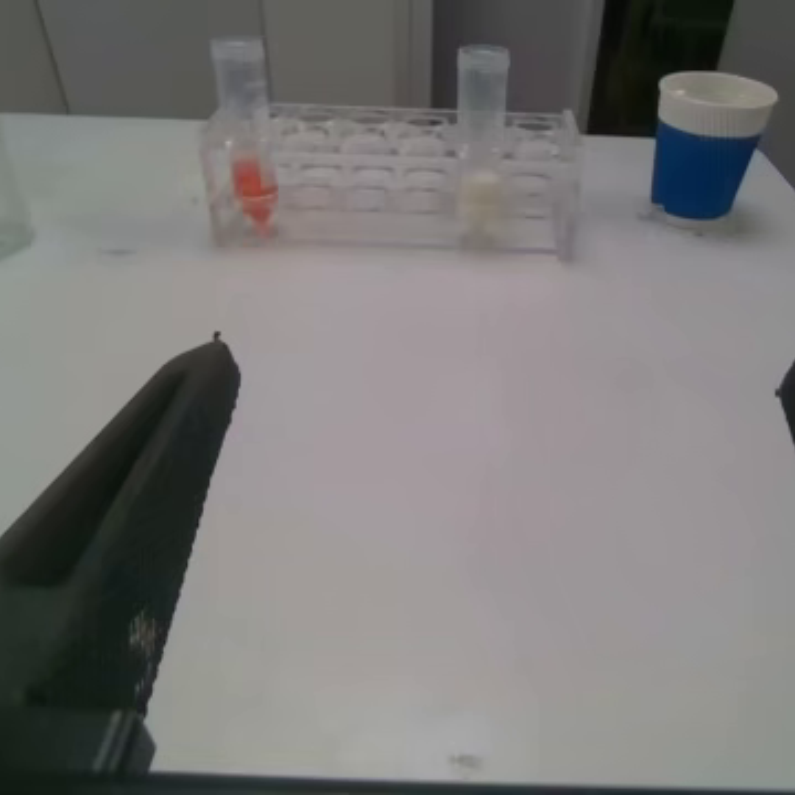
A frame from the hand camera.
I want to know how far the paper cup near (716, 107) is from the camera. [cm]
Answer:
Estimated at 45.5 centimetres.
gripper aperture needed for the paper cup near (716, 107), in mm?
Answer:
Something like 64 millimetres.
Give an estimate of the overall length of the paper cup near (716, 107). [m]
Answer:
About 0.101 metres, I think.
